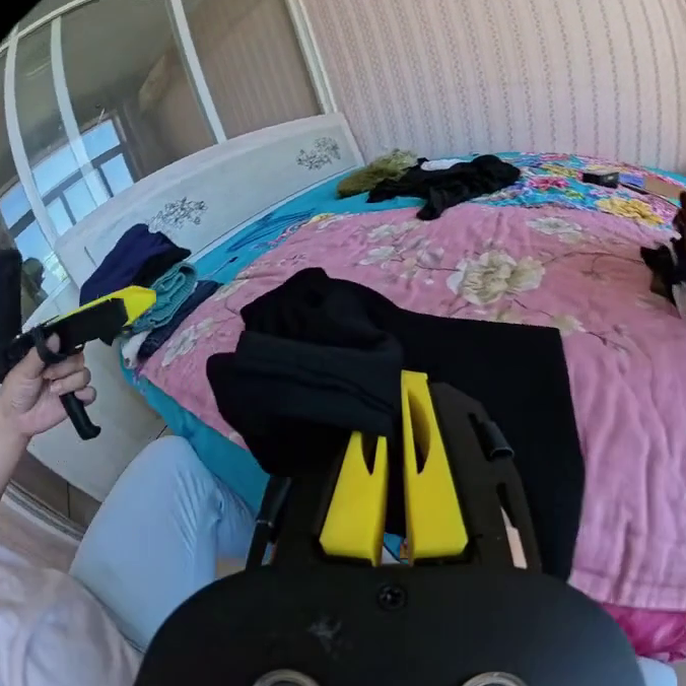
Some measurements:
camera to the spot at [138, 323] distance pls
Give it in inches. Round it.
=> Approximately 28 in
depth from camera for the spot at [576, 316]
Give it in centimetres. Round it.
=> Approximately 32 cm
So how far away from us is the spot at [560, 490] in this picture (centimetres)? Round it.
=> Approximately 18 cm
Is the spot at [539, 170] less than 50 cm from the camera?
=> Nope
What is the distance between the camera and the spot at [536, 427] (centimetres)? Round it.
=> Approximately 23 cm
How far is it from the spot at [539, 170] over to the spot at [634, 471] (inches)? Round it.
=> Approximately 52 in
